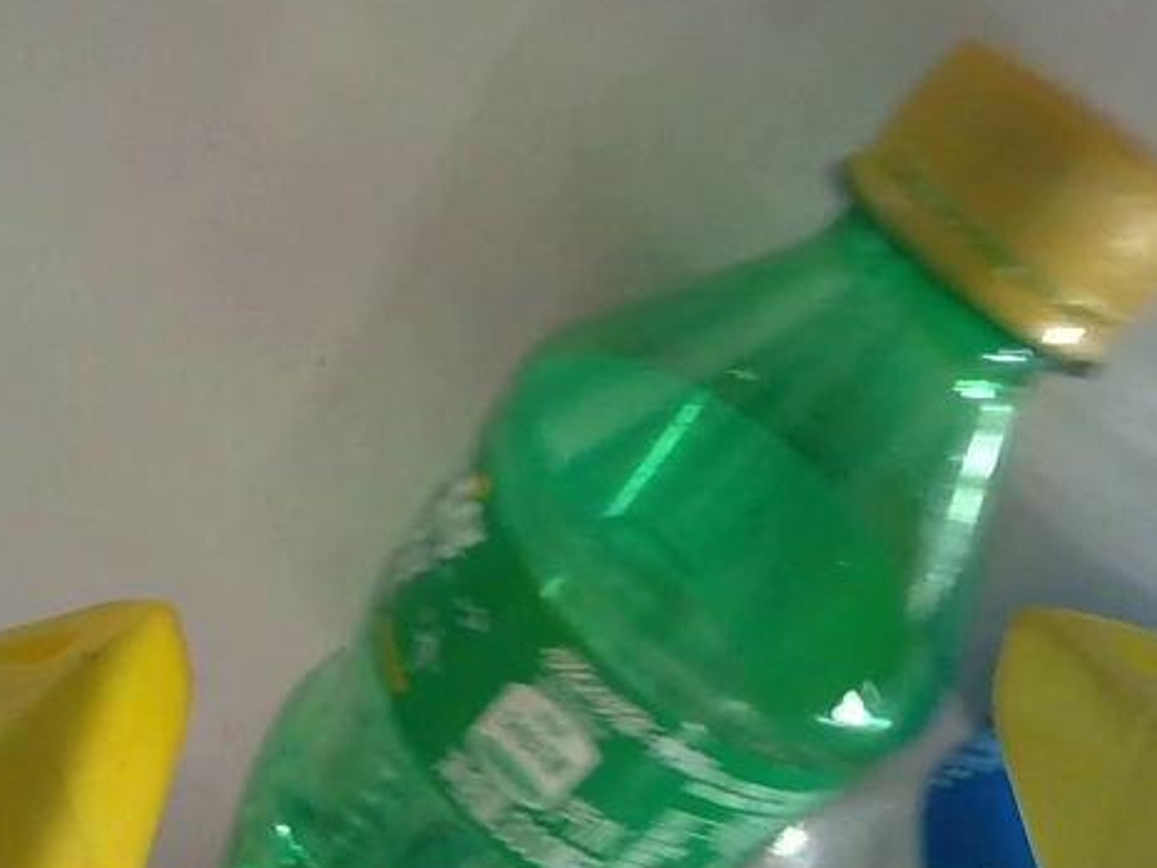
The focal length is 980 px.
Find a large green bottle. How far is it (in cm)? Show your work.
Position in the image: (675, 613)
Opposite edges: (505, 397), (936, 697)
Span in pixels = √((936 - 505)² + (697 - 397)²) = 525 px
Physical span ≈ 5.5 cm
Distance from the camera = focal length × physical span / span in pixels = 980 × 5.5 / 525 = 10.3 cm
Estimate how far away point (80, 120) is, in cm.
16.3
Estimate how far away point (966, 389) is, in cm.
9.4
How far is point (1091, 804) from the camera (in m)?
0.079
